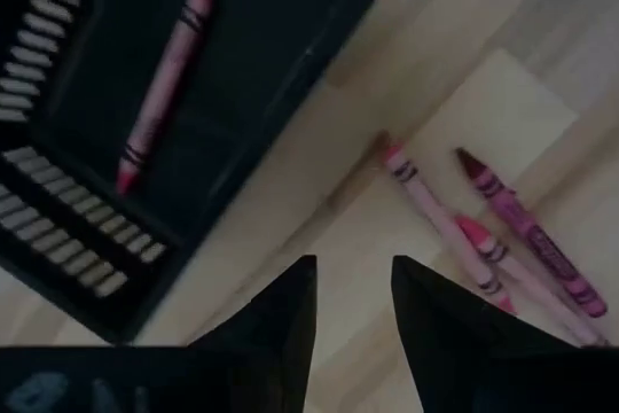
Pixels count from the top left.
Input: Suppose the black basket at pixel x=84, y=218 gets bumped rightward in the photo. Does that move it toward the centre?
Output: yes
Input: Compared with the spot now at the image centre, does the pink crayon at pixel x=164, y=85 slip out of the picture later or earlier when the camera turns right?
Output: earlier
